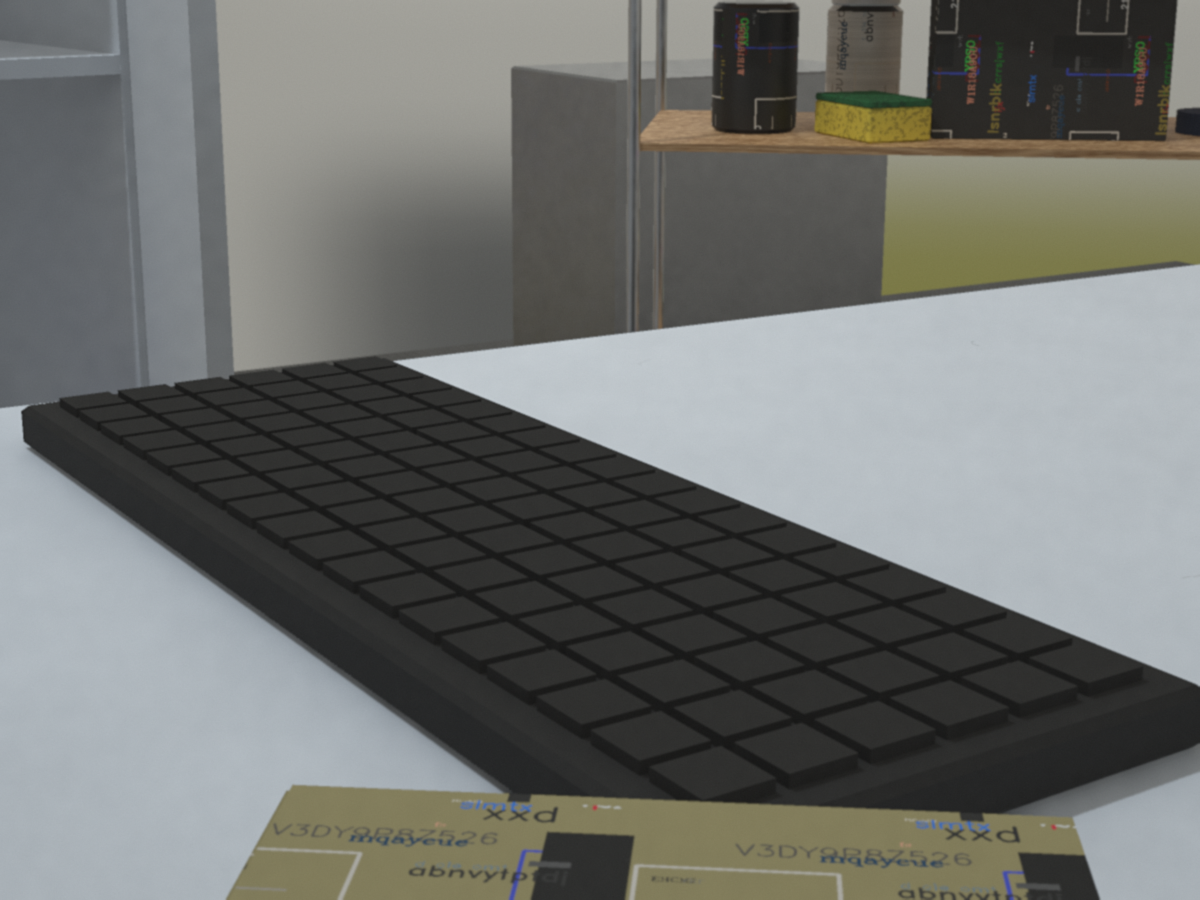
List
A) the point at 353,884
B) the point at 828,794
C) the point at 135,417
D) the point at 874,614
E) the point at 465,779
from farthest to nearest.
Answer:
1. the point at 135,417
2. the point at 874,614
3. the point at 465,779
4. the point at 828,794
5. the point at 353,884

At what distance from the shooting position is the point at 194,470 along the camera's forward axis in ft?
1.696

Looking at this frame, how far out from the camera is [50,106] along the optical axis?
136.5 centimetres

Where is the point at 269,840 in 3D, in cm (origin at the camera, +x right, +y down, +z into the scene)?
(-4.8, 5.6, 27.3)

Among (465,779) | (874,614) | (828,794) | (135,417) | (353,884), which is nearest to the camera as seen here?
(353,884)

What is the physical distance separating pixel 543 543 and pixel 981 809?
5.64 inches

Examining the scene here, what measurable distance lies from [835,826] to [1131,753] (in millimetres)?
117

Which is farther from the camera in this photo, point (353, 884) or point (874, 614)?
point (874, 614)

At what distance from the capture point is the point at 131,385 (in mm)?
1336

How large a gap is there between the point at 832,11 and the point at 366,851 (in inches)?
60.66

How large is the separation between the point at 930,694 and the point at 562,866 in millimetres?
125

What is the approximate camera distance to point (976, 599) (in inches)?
16.55

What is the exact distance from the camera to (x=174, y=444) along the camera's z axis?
54.3cm

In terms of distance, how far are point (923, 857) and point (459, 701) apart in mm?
130

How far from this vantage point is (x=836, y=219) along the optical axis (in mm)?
3144

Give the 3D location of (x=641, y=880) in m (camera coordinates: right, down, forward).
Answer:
(0.006, 0.060, 0.262)

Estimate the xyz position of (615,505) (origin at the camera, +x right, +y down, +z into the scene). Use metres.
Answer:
(0.004, 0.014, 0.491)

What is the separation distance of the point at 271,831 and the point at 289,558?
0.184 m

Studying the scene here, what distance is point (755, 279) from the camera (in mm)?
3088

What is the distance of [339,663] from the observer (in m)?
0.420

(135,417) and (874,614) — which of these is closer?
(874,614)

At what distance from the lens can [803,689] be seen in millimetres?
370

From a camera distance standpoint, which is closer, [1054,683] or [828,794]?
[828,794]
